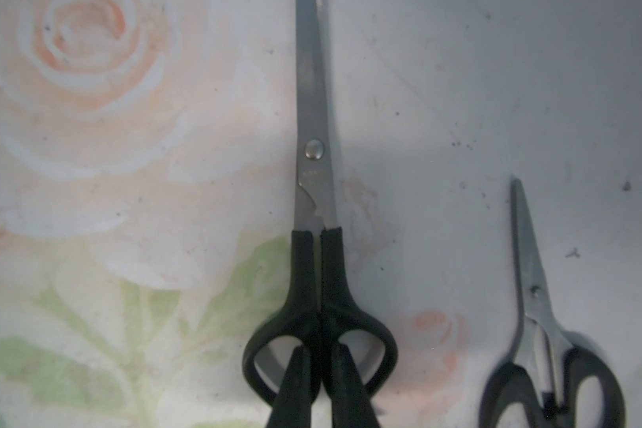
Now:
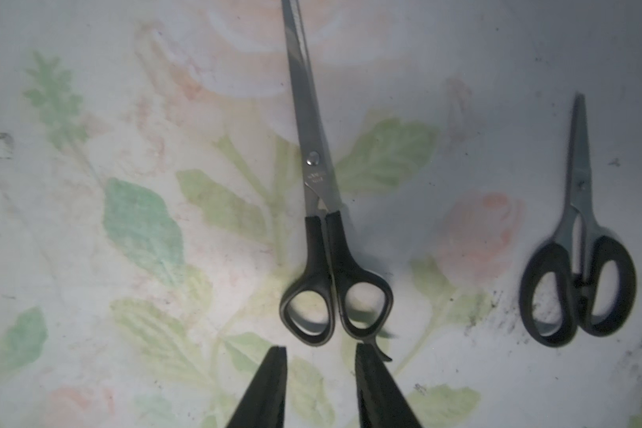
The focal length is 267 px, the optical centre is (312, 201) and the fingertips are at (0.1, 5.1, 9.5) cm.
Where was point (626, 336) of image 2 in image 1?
out of view
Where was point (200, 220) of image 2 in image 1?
[28, 401]
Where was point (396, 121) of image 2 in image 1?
[282, 241]
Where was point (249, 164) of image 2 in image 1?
[88, 320]
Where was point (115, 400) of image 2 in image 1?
out of view
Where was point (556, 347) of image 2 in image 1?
out of view
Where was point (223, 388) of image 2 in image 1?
out of view
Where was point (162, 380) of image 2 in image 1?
out of view
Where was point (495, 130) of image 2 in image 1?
[414, 235]
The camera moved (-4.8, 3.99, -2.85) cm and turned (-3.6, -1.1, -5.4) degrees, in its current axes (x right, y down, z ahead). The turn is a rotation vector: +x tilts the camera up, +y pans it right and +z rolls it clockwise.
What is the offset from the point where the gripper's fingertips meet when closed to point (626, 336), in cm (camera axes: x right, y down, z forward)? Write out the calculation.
Match in image 1: out of view, so can't triangulate
Depth by eye ≈ 15.0 cm
Right of the camera ≈ 17.8 cm
Down from the camera ≈ 7.1 cm
From the fingertips = (right, down, depth) - fingertips = (17.8, 7.1, 15.0) - (0.1, 5.1, 9.5) = (17.7, 2.0, 5.5) cm
Between the fingers? no
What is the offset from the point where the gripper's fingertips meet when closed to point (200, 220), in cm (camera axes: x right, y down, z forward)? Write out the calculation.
Match in image 1: (28, 401)
Lens distortion: small
With the camera's turn undone = (28, 401) rotated by (3.6, 1.1, 5.4) degrees = (34, 347)
Disparity in x = 34 - 200 = -166 px
Pixels from centre = 34 - 312 = -278 px
Depth = (focal length × move right - pixels from centre × move ahead) / disparity = (267 × (-4.8) - (-278) × (-2.85)) / (-166) = (-1281.6 - 792.3) / (-166) = -2073.9 / (-166) = 12.5 cm
Right of the camera = (x - centre x) × depth / focal length = (200 - 312) × 12.5 / 267 = -5.2 cm
Down from the camera = (y - centre y) × depth / focal length = (220 - 201) × 12.5 / 267 = 0.9 cm
From the fingertips = (right, down, depth) - fingertips = (-5.2, 0.9, 12.5) - (0.1, 5.1, 9.5) = (-5.3, -4.2, 3.0) cm
Between the fingers? no
